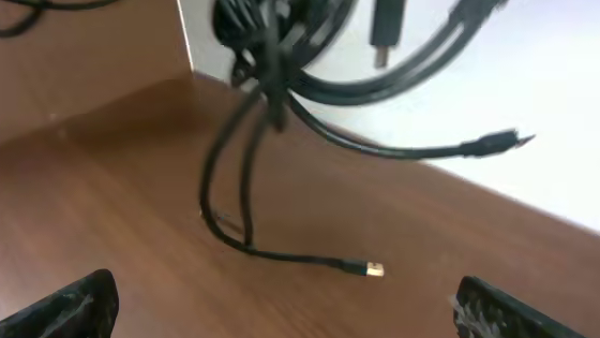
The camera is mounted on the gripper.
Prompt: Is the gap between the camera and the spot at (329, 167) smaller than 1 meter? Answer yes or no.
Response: Yes.

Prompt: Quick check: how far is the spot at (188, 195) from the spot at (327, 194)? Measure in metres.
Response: 0.254 meters.

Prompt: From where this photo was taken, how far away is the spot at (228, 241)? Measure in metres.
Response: 0.544 meters.

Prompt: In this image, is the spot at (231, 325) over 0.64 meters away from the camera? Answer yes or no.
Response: No.

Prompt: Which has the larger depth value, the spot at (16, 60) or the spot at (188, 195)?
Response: The spot at (16, 60).

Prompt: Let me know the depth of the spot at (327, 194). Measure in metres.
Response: 0.629 meters.

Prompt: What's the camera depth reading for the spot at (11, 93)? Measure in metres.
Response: 0.762 meters.

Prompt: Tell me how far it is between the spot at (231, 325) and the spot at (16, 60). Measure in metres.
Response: 0.765 meters.

